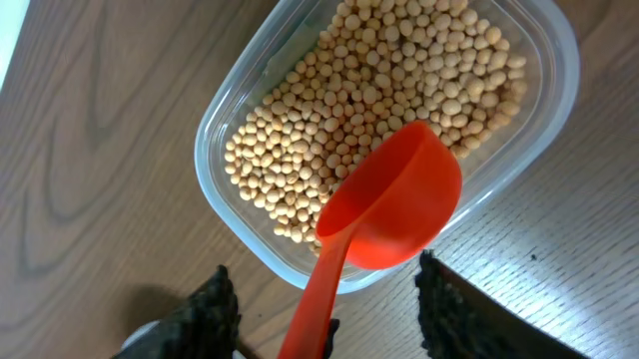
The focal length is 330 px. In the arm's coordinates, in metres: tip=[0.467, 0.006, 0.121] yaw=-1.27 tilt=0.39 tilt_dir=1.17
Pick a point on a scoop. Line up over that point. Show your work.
Scoop: pixel (386, 212)
Spot straight below the gripper: (375, 197)
Offset right in the picture ≈ 0.017 m
Offset up in the picture ≈ 0.021 m, ignoring height (the point only appears below the landing spot because of the viewpoint)
Picture right, in the arm's axes = (cos(yaw), sin(yaw)) = (cos(-1.27), sin(-1.27)) = (0.296, -0.955)
Picture up, in the arm's axes = (-sin(yaw), cos(yaw)) = (0.955, 0.296)
Move = offset right * picture right + offset up * picture up = 0.017 * (0.296, -0.955) + 0.021 * (0.955, 0.296) = (0.025, -0.010) m
Target = tip + move = (0.467, 0.006) + (0.025, -0.010) = (0.492, -0.004) m
Length of the move = sqrt(0.025^2 + (-0.010)^2) = 0.027 m
Already lined up (within 0.02 m)? 0.027 >= 0.02, so no
